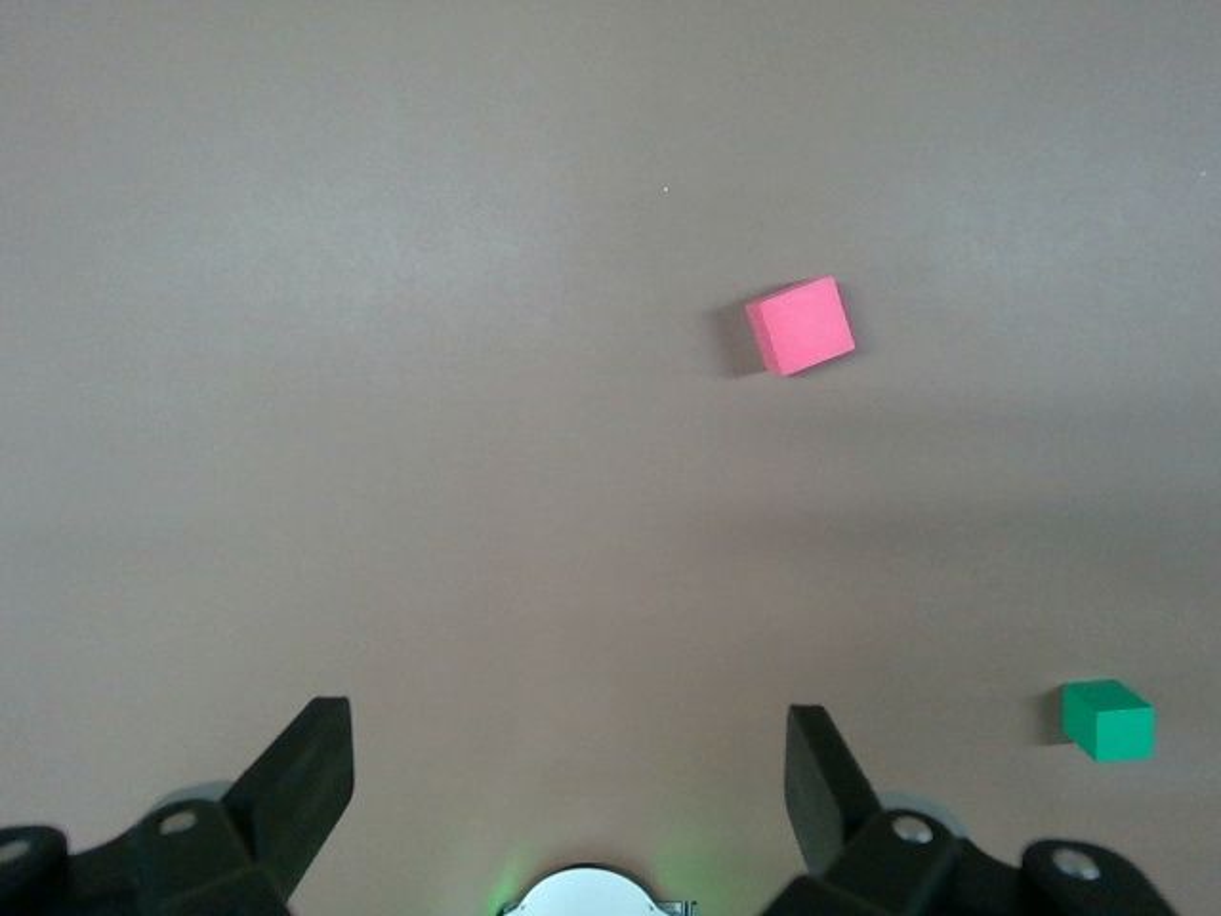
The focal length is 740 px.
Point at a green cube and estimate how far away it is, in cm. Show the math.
Location: (1109, 720)
Endpoints: (1109, 680), (1109, 760)
Size in the image = 760 − 680 = 80 px
Real size ≈ 7.1 cm
Depth = focal length × real size / size in the image = 740 × 7.1 / 80 = 65.7 cm
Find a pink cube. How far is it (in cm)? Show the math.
Location: (798, 323)
Endpoints: (789, 289), (814, 365)
Size in the image = √((814 − 789)² + (365 − 289)²) = 80 px
Real size ≈ 6.0 cm
Depth = focal length × real size / size in the image = 740 × 6.0 / 80 = 55.5 cm
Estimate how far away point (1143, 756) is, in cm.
63.8
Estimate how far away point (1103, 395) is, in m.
0.625
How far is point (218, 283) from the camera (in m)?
0.610
